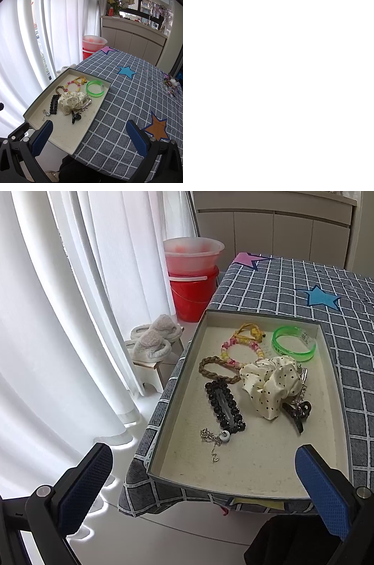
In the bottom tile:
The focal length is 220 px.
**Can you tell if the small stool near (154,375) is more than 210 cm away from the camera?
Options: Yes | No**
No

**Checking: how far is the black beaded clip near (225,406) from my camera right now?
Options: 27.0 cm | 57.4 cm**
27.0 cm

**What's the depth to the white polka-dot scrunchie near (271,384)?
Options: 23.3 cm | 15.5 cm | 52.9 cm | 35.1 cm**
23.3 cm

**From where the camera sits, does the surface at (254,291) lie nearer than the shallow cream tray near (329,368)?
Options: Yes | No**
No

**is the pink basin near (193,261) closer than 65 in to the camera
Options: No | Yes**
Yes

